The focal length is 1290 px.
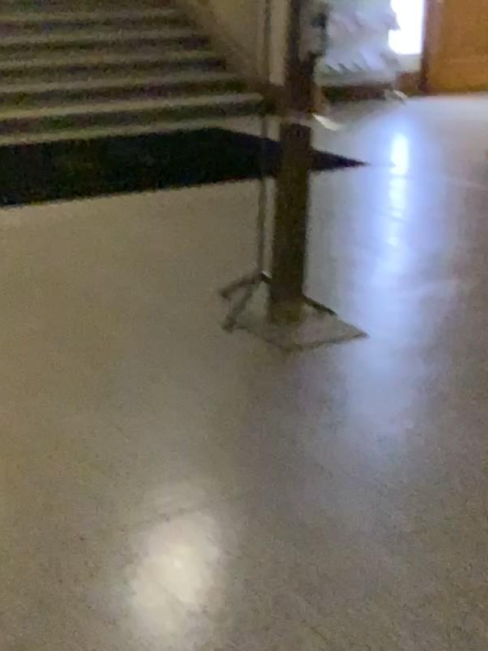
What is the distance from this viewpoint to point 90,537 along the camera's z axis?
339 cm

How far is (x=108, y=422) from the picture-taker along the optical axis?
417 centimetres

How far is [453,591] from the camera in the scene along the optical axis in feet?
10.5

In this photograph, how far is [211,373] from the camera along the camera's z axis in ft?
15.2

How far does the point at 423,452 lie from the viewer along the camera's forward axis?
13.2ft

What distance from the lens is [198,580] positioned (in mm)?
3196
